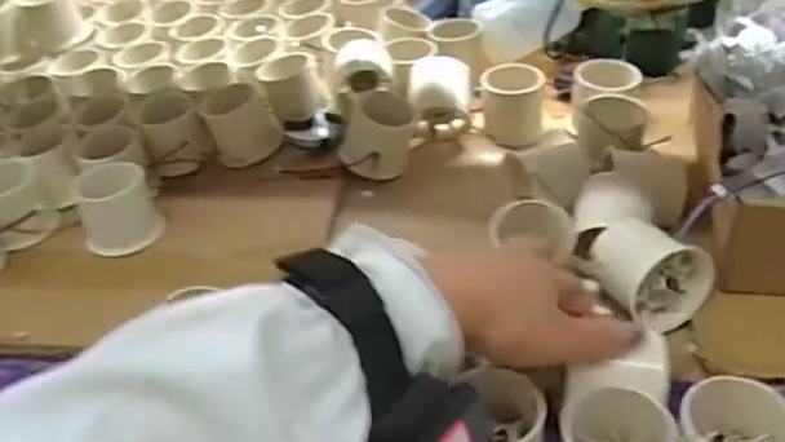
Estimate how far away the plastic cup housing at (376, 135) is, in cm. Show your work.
Endpoints: (376, 90), (376, 180)
Real size ≈ 7.2 cm
Size in the image = 180 - 90 = 90 px
Focal length ≈ 770 px
Distance from the camera = focal length · real size / size in the image = 770 · 7.2 / 90 = 61.6 cm
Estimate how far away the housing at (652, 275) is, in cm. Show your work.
Endpoints: (599, 232), (699, 309)
Real size ≈ 7.7 cm
Size in the image = √((699 - 599)² + (309 - 232)²) = 126 px
Distance from the camera = focal length · real size / size in the image = 770 · 7.7 / 126 = 47.1 cm
